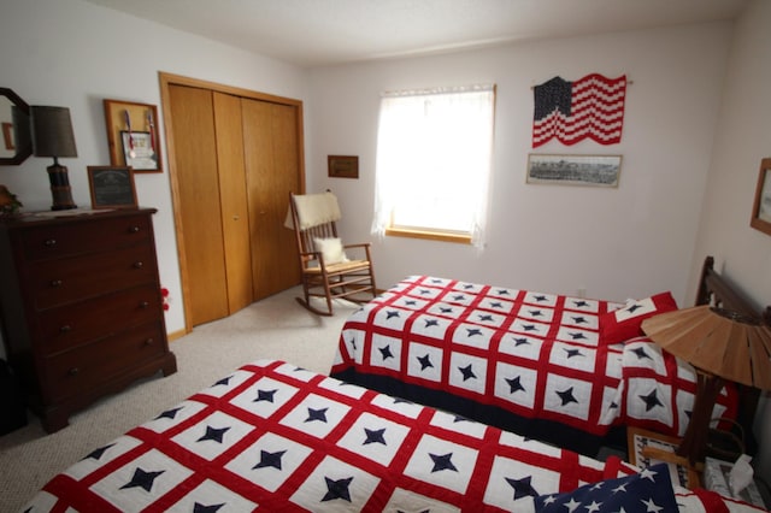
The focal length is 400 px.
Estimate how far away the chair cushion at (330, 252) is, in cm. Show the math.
Edges: (314, 238), (348, 261)
Physical span ≈ 41.3 cm
Span in the image = sqrt((348 - 314)^2 + (261 - 238)^2) = 41 px
Distance = focal length * physical span / span in the image = 400 * 41.3 / 41 = 402.9 cm
